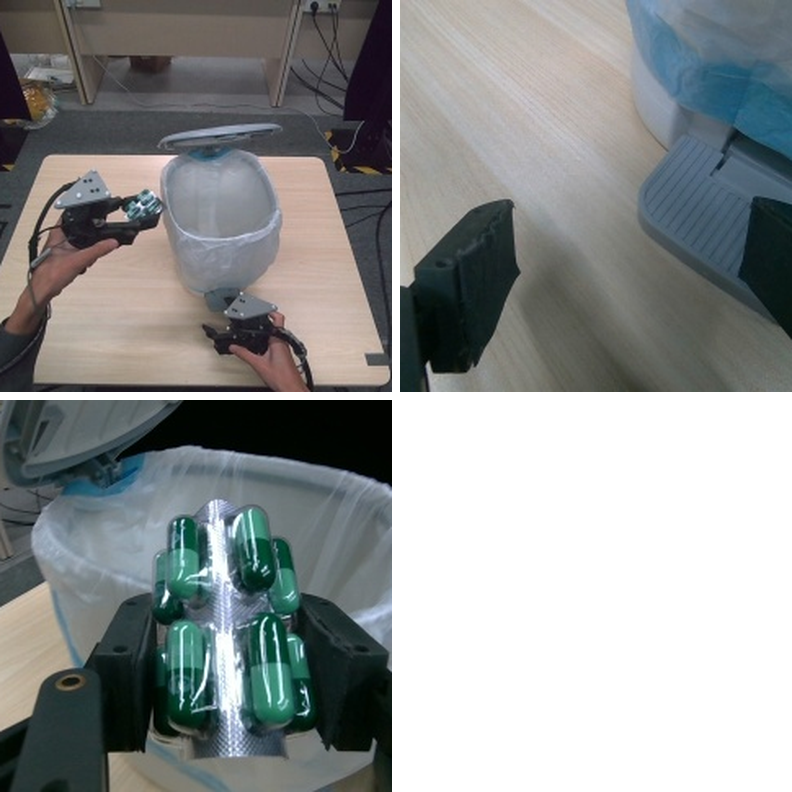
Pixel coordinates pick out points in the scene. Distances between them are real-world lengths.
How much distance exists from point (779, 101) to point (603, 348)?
8.4 centimetres

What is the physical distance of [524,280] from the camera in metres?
0.114

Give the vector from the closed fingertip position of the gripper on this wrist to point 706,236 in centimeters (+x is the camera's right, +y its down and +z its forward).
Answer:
(2.6, 0.6, 0.1)

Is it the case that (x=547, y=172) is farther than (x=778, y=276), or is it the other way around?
(x=547, y=172)

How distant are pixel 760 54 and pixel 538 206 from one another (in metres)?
0.085

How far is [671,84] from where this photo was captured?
109 mm

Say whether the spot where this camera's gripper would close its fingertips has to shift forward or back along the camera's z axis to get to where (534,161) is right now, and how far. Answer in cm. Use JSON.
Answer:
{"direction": "forward", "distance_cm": 2.9}

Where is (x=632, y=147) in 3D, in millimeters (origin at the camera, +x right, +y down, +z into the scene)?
(15, -20, 147)

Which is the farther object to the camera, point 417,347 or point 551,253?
point 551,253

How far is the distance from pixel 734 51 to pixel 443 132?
11.7 cm

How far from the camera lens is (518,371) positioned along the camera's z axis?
99 mm

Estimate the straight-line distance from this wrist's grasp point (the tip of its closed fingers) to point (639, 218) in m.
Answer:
0.016

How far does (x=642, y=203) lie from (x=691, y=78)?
0.138ft

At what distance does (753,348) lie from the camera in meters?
0.105

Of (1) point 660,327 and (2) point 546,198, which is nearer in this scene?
(1) point 660,327

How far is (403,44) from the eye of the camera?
18.2 cm

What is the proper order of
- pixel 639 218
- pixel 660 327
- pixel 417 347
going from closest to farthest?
pixel 417 347 → pixel 660 327 → pixel 639 218

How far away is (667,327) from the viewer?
0.352 ft

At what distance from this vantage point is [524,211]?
5.06 inches

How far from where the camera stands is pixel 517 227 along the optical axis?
0.125 metres

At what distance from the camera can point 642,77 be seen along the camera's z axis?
13.3 cm

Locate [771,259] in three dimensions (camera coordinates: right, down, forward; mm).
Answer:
(40, 14, 81)

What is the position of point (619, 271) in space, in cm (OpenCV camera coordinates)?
(0.8, 2.5, 11.7)

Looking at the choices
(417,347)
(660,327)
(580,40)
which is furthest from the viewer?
(580,40)

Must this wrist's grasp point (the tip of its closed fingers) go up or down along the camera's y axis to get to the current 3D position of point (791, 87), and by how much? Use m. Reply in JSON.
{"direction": "up", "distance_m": 0.032}

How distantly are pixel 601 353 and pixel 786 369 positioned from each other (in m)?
0.053

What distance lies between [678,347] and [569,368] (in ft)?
0.106
